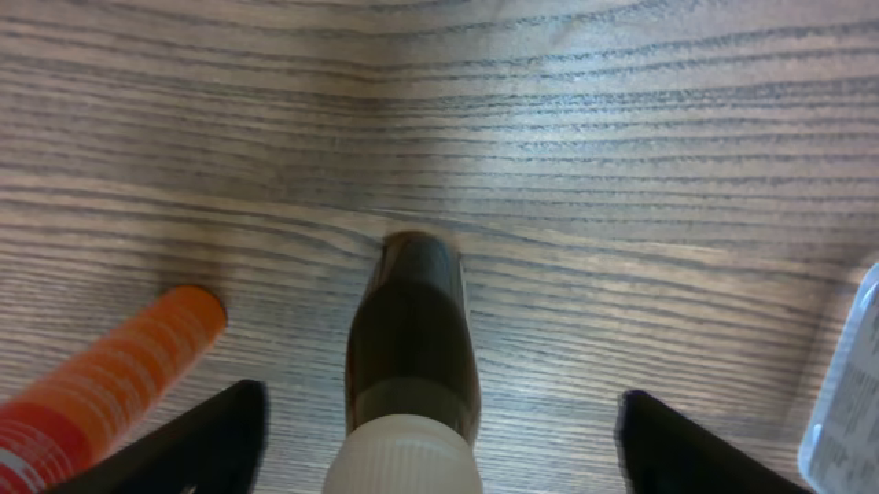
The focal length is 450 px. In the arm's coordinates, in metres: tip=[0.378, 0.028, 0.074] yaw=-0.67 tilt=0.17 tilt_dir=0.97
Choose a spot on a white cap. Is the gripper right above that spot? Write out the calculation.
White cap: pixel (404, 461)
Where the gripper would land: (437, 405)
Error right in the image: about -0.005 m
Error up in the image: about 0.006 m, after correcting for the viewing angle (in raw pixels, the point is below the landing spot)
Image right, in the arm's axes = (cos(yaw), sin(yaw)) = (cos(-0.67), sin(-0.67)) = (0.784, -0.621)
Image up, in the arm's axes = (-sin(yaw), cos(yaw)) = (0.621, 0.784)
Move = error right * image right + error up * image up = -0.005 * (0.784, -0.621) + 0.006 * (0.621, 0.784) = (0.000, 0.008) m
New position = tip + move = (0.378, 0.028) + (0.000, 0.008) = (0.378, 0.036) m
Distance to move = sqrt(0.000^2 + 0.008^2) = 0.008 m
Lined up (within 0.02 m)? 0.008 < 0.02, so yes
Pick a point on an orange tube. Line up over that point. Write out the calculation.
Orange tube: pixel (103, 391)
Where the gripper would land: (437, 405)
Error right in the image: about -0.092 m
Error up in the image: about -0.014 m, after correcting for the viewing angle (in raw pixels, the point is above the landing spot)
Image right, in the arm's axes = (cos(yaw), sin(yaw)) = (cos(-0.67), sin(-0.67)) = (0.784, -0.621)
Image up, in the arm's axes = (-sin(yaw), cos(yaw)) = (0.621, 0.784)
Move = error right * image right + error up * image up = -0.092 * (0.784, -0.621) + (-0.014) * (0.621, 0.784) = (-0.081, 0.046) m
New position = tip + move = (0.378, 0.028) + (-0.081, 0.046) = (0.297, 0.074) m
Distance to move = sqrt((-0.081)^2 + 0.046^2) = 0.093 m
Lined up already (within 0.02 m)? 0.093 >= 0.02, so no
